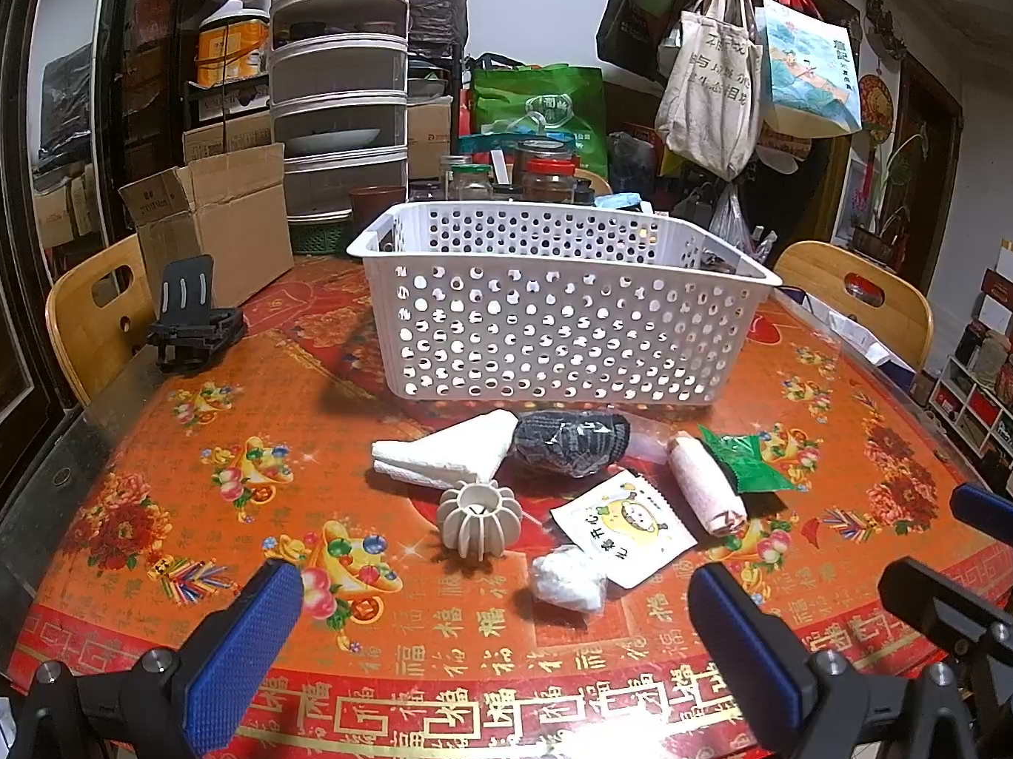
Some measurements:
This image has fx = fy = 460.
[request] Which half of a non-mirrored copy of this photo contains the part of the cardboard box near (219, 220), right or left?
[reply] Left.
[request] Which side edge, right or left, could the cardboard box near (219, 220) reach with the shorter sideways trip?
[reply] Left.
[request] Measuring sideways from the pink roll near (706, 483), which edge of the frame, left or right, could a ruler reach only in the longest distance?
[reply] Left.
